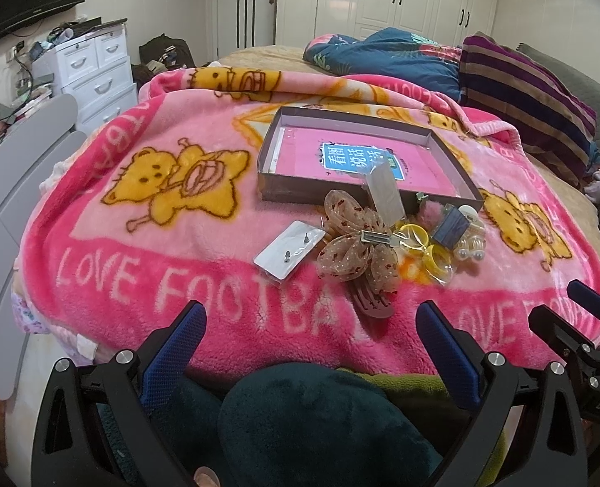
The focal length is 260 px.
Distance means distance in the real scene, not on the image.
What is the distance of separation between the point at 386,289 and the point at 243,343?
0.449 feet

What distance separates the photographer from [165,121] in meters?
0.39

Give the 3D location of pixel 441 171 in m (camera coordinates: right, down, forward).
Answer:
(0.251, -0.127, 0.392)

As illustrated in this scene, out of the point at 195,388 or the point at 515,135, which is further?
the point at 515,135

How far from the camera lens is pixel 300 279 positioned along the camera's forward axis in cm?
23.2

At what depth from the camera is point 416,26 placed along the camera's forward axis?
1725 millimetres

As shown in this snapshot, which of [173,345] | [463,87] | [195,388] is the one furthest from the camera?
[463,87]

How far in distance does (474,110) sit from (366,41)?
1.561 ft

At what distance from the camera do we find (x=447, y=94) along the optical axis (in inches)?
23.73

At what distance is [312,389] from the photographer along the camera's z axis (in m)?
0.16

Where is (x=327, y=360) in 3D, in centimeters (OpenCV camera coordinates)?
(2.3, 10.2, 20.7)

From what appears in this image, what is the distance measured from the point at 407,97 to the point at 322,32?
224.9 centimetres

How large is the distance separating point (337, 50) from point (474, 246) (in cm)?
87.0

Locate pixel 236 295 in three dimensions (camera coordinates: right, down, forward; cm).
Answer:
(-5.7, 4.7, 22.2)

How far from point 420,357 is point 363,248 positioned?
119 mm

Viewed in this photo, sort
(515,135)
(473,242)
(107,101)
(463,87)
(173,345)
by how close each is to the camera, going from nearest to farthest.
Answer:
1. (173,345)
2. (473,242)
3. (515,135)
4. (463,87)
5. (107,101)

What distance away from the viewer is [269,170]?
1.105 ft

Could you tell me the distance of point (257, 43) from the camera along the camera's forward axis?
245.2 cm

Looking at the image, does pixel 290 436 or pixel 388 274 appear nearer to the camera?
pixel 290 436

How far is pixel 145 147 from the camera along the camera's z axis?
36.4 centimetres

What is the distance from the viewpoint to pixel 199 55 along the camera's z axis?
2.36 m

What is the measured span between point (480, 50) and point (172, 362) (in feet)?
3.17
